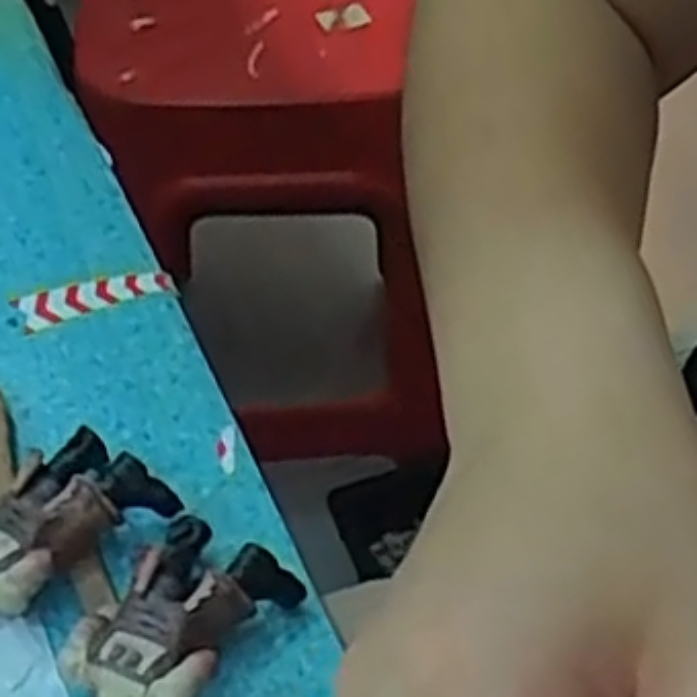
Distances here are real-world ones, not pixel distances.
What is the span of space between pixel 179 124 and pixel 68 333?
544 millimetres

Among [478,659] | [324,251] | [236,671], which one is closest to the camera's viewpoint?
[478,659]

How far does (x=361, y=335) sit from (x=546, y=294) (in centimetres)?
120.6

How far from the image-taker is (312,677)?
0.907ft

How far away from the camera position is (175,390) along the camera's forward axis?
13.28 inches

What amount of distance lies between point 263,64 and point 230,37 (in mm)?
32

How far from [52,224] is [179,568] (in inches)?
5.91

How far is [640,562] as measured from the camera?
0.190m

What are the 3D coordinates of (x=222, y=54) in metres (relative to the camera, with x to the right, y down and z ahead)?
(-0.098, -0.228, 0.967)

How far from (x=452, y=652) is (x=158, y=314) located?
20.4cm

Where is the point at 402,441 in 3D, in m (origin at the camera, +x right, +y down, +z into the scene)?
(0.052, 0.089, 1.142)

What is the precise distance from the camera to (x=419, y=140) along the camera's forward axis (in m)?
0.344

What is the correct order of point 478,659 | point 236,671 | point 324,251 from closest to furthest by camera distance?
point 478,659 → point 236,671 → point 324,251

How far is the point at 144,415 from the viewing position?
1.082 feet

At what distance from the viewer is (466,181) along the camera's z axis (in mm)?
314

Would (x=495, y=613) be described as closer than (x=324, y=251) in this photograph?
Yes

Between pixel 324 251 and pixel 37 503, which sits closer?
pixel 37 503

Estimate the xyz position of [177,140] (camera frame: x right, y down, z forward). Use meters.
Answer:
(-0.121, -0.147, 0.874)

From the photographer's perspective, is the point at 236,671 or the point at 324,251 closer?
the point at 236,671

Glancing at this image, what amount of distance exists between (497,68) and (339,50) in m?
0.701

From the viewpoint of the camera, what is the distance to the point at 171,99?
863 millimetres

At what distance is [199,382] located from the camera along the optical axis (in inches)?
13.41

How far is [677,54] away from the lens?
388 mm
